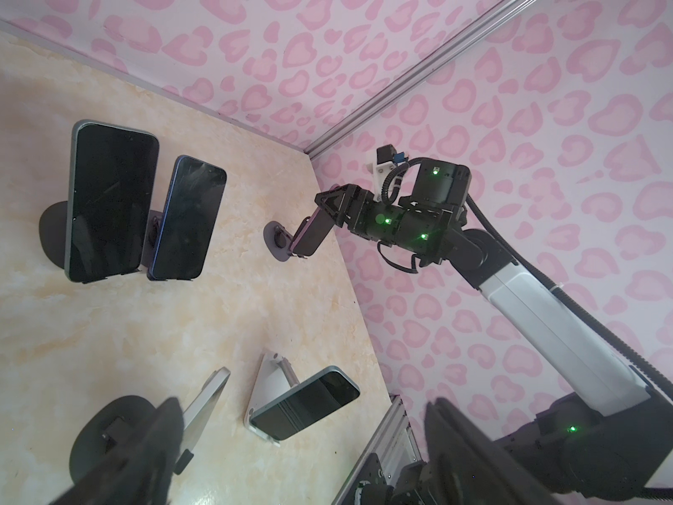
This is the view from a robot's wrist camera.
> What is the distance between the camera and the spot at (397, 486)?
Around 0.478 meters
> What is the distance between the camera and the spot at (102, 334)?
Around 0.277 meters
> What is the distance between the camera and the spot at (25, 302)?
Around 0.233 meters
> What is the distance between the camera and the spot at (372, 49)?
Around 0.623 meters
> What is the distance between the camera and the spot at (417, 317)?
Around 0.809 meters
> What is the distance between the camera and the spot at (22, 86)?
Around 0.283 meters
